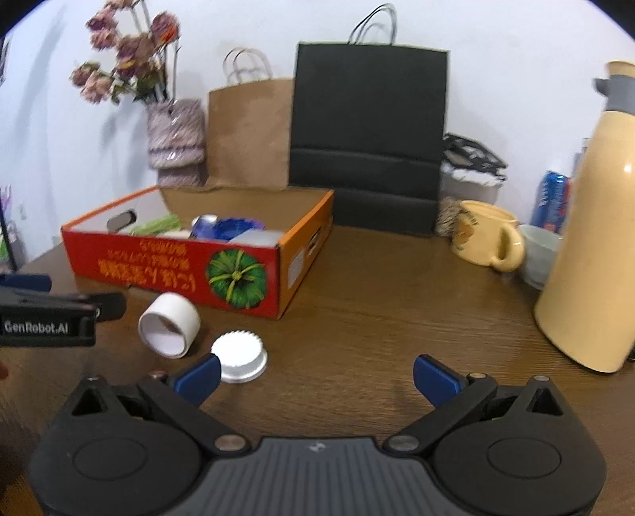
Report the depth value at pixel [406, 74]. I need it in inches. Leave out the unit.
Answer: 14.0
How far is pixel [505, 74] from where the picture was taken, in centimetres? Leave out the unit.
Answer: 37.8
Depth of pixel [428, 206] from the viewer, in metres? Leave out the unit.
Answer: 0.447
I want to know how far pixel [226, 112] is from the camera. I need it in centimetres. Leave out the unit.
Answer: 50.6
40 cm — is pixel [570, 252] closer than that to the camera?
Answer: Yes.
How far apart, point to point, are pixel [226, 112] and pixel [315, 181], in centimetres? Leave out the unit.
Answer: 25.7
